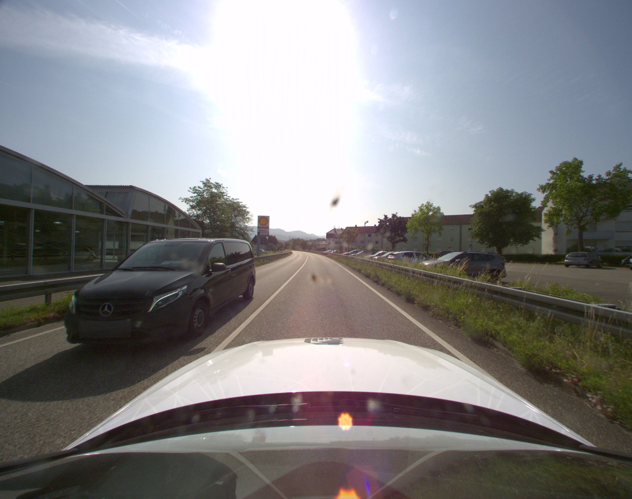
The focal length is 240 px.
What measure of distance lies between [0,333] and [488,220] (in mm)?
54002

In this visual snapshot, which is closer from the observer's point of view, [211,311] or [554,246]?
[211,311]

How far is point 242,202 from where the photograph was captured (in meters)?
69.4

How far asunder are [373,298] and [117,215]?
819 inches

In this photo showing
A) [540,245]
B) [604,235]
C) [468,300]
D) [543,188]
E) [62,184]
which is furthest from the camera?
[540,245]

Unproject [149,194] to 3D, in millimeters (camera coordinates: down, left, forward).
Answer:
(-4657, 15064, 20814)

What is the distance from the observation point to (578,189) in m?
24.0

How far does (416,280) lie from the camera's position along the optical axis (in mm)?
8730

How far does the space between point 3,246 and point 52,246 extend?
4.08 metres

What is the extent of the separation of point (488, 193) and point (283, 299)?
48.2m

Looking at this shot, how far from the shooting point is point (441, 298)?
5.58 metres

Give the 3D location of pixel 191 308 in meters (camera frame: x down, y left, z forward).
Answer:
(1.16, 2.53, 4.62)

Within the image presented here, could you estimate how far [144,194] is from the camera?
2038cm

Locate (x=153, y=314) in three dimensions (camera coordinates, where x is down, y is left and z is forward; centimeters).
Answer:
(125, 318, 449)

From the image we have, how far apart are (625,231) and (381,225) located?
33.5 m

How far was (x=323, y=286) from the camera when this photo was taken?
9.66 meters

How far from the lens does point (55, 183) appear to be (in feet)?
45.8

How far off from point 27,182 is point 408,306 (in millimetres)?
19828

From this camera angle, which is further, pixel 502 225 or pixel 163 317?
pixel 502 225

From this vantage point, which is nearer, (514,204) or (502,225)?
(514,204)

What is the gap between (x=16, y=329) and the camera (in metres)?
4.58

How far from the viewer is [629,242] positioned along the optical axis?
32139 millimetres

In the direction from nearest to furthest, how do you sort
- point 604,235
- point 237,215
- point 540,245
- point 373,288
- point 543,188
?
point 373,288 → point 543,188 → point 604,235 → point 540,245 → point 237,215
